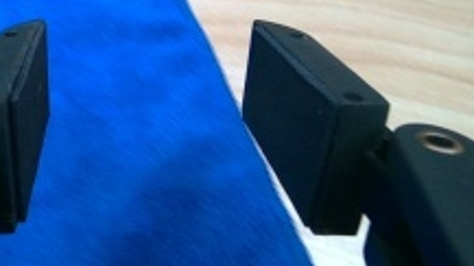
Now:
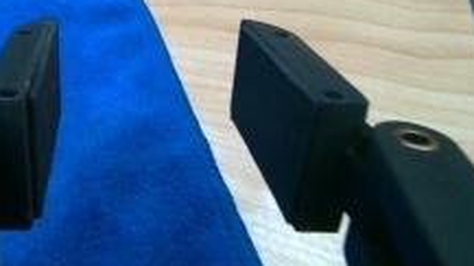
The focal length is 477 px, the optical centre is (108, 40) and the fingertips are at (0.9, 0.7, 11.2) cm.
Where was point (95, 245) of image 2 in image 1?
[158, 264]
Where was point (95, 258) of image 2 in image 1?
out of view
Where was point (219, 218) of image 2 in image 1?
[281, 241]
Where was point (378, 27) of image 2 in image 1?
[434, 52]
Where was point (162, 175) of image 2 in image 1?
[222, 196]
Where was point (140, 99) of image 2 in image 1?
[198, 118]
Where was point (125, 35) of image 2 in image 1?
[179, 53]
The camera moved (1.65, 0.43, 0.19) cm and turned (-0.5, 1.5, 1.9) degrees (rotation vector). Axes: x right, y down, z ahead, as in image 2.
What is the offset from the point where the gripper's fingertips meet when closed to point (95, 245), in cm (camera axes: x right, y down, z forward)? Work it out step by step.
Same point in image 1: (158, 264)
Lens distortion: small
With the camera's turn undone = (158, 264) rotated by (0.5, -1.5, -1.9) degrees = (153, 257)
Disparity in x = 153 - 95 = 58 px
Pixels from centre = 153 - 108 = 45 px
Depth = (focal length * move right - pixels from centre * move ahead) / disparity = (477 * 1.65 - 45 * 0.19) / 58 = (787.05 - 8.55) / 58 = 778.5 / 58 = 13.4 cm
Right of the camera = (x - centre x) * depth / focal length = (95 - 108) * 13.4 / 477 = -0.4 cm
Down from the camera = (y - centre y) * depth / focal length = (245 - 40) * 13.4 / 477 = 5.8 cm
Offset = (right, down, depth) - fingertips = (-0.4, 5.8, 13.4) - (0.9, 0.7, 11.2) = (-1.3, 5.1, 2.2) cm
Between the fingers? no
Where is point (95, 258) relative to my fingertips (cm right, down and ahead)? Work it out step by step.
Same point in image 1: out of view, so can't triangulate
Estimated depth ≈ 13.0 cm
Right of the camera = (x - centre x) * depth / focal length = (95 - 108) * 13.0 / 477 = -0.4 cm
Down from the camera = (y - centre y) * depth / focal length = (258 - 40) * 13.0 / 477 = 5.9 cm
Offset = (right, down, depth) - fingertips = (-0.4, 5.9, 13.0) - (0.9, 0.7, 11.2) = (-1.3, 5.2, 1.8) cm
Between the fingers? no
